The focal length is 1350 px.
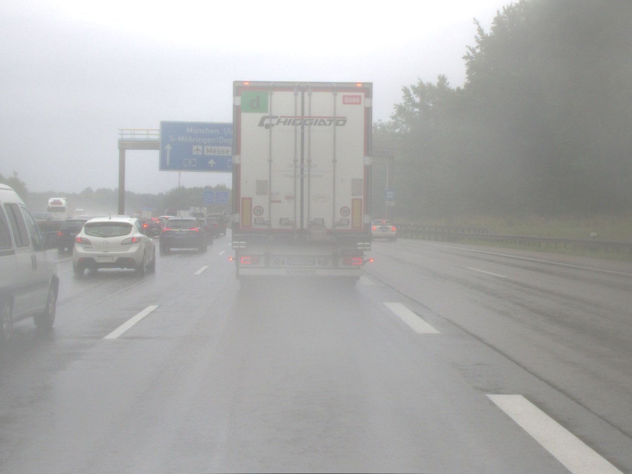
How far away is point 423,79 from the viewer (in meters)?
24.9

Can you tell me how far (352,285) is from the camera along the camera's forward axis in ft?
82.2

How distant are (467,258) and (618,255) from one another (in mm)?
32768

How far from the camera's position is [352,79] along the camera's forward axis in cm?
2494

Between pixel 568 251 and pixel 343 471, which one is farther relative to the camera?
pixel 568 251

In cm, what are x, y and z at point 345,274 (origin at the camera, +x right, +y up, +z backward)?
(54, -69, -2505)

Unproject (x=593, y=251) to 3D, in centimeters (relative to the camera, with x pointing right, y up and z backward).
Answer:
(1245, -63, -6077)

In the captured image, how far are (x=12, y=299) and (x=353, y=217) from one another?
38.2 ft

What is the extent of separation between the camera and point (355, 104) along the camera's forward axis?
81.9ft

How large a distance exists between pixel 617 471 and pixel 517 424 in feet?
5.98

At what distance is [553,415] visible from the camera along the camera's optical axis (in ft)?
33.7

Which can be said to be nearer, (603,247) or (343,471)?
(343,471)

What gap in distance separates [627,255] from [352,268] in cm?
3227

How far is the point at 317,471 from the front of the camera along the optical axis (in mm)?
24802

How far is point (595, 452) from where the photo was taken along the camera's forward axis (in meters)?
8.72

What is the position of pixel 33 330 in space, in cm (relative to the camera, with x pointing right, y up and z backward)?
(-290, -95, -1388)

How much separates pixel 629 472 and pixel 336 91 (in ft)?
58.0

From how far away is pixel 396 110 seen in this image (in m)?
24.9

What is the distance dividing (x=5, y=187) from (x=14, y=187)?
45cm

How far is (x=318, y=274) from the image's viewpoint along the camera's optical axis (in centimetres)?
2506
